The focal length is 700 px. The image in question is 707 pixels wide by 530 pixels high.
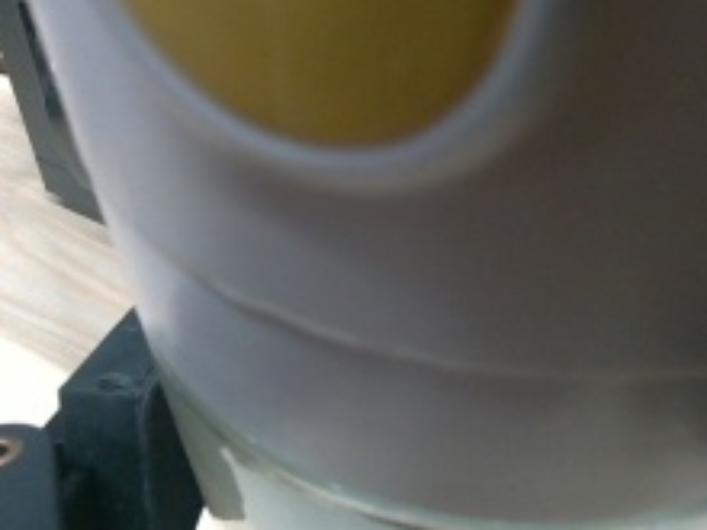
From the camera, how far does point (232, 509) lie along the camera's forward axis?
0.257ft

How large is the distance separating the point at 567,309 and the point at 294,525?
0.040m

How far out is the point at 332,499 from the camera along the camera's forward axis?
0.066 meters

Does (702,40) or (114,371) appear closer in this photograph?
(702,40)

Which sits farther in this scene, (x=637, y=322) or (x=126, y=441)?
(x=126, y=441)

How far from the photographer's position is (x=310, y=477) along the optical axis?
65 mm

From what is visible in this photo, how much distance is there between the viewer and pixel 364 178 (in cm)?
4.4

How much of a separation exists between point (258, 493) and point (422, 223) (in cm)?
4.0

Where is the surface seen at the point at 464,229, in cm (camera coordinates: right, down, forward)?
(0.7, -0.2, 4.4)

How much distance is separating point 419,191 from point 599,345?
0.056 feet

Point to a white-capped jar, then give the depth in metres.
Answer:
[470, 268], 0.046 metres

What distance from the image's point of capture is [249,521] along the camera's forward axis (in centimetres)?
7.7

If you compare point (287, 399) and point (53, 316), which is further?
point (53, 316)

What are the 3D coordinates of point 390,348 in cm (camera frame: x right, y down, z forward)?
(0.3, 0.6, 5.1)

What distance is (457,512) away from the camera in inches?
2.44

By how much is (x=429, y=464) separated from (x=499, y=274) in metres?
0.021

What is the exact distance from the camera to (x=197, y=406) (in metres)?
0.069

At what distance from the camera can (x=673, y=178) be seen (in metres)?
0.040
